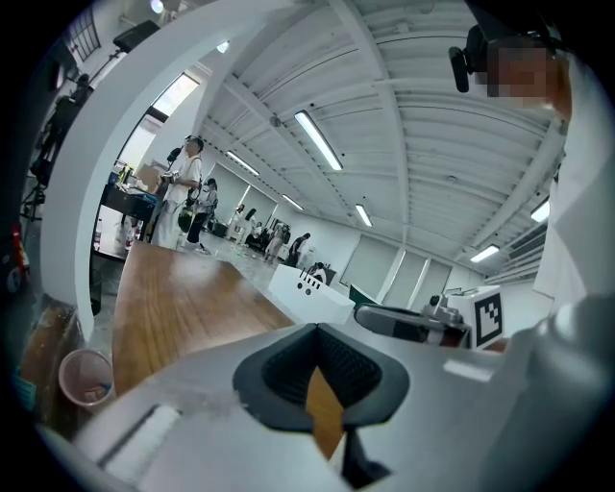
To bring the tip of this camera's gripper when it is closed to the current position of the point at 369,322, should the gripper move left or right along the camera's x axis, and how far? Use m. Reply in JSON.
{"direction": "right", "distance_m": 0.059}

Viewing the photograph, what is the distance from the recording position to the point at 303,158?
2.705 m

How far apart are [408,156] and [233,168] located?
4.851m

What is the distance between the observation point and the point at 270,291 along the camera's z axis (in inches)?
106.08

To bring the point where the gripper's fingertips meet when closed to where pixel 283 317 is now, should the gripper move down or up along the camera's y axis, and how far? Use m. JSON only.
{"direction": "down", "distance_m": 0.253}

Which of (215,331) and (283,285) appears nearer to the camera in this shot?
(215,331)

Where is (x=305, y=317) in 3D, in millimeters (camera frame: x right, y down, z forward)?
(-118, 1108, 2217)

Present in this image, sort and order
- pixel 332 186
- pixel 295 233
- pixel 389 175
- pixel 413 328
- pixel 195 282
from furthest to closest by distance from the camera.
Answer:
pixel 295 233 → pixel 332 186 → pixel 389 175 → pixel 195 282 → pixel 413 328

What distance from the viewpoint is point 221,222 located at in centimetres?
432.6

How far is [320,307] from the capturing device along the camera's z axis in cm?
213.9

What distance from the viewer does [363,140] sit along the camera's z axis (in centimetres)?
186.1

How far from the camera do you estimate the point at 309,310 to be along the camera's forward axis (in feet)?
7.240

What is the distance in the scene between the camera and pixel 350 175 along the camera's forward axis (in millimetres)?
2894

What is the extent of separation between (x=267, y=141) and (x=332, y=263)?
3778 millimetres

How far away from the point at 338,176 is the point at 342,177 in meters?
0.094

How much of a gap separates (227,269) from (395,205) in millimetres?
3595

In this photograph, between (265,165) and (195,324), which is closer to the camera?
(195,324)

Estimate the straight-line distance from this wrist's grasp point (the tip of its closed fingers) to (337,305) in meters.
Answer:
2.087

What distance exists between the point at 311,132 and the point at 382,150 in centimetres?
111.4

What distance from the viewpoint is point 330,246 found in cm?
464.0

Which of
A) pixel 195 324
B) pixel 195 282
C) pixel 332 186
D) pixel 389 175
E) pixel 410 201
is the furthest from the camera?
pixel 332 186

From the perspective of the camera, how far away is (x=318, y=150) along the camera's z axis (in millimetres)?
2525

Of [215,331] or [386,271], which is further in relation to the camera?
[386,271]

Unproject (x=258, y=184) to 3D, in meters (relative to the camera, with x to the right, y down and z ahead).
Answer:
(-1.804, -2.171, 4.405)

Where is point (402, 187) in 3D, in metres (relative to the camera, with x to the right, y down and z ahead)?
(1.565, -1.075, 2.186)

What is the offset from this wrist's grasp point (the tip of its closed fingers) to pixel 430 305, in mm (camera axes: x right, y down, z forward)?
(164, 28, 59)

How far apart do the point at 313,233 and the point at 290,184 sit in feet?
6.002
